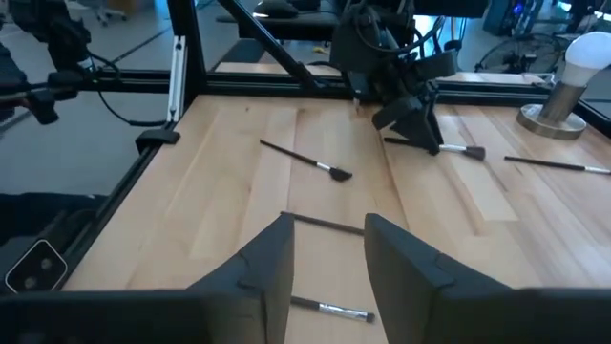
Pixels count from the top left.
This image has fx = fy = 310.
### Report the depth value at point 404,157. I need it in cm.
45.2 cm

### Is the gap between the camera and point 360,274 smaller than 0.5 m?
yes

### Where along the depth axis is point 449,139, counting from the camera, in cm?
49.2 cm

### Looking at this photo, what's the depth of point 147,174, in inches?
16.0 in

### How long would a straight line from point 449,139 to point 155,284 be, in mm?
451 mm

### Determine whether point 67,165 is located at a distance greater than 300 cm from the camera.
no

